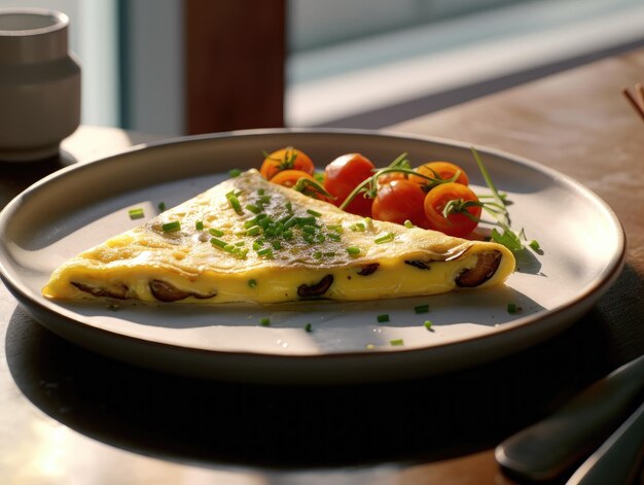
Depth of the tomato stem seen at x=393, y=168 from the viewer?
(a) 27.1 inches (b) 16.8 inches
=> (a) 27.1 inches
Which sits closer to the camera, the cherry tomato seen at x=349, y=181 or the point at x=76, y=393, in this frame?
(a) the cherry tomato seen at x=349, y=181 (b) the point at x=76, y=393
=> (b) the point at x=76, y=393
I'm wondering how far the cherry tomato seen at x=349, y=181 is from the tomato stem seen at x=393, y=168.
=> 1.0 inches
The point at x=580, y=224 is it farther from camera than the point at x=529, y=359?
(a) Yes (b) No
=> (a) Yes
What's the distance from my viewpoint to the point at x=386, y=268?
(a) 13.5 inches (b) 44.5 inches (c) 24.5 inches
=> (c) 24.5 inches
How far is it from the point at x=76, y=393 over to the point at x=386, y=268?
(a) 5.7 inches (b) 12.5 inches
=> (a) 5.7 inches
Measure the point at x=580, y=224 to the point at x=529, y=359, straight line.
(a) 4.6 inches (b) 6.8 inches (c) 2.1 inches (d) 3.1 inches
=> (a) 4.6 inches
